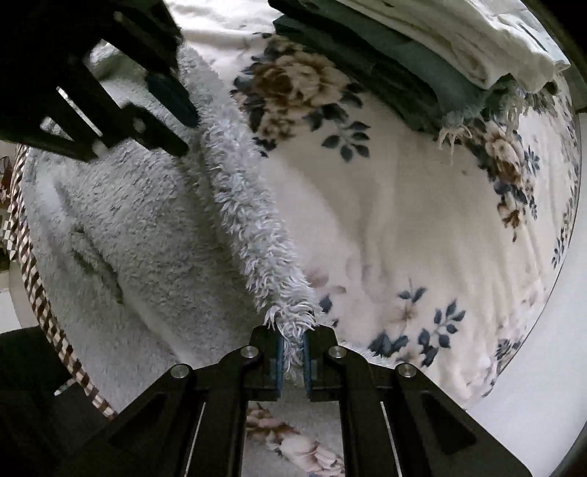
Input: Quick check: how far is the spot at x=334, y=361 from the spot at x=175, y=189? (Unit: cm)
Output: 13
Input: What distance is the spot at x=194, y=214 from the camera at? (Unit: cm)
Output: 12
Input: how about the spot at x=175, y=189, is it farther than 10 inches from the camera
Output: nope
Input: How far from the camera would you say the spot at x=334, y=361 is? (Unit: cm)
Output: 7
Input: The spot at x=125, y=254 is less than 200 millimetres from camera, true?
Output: yep
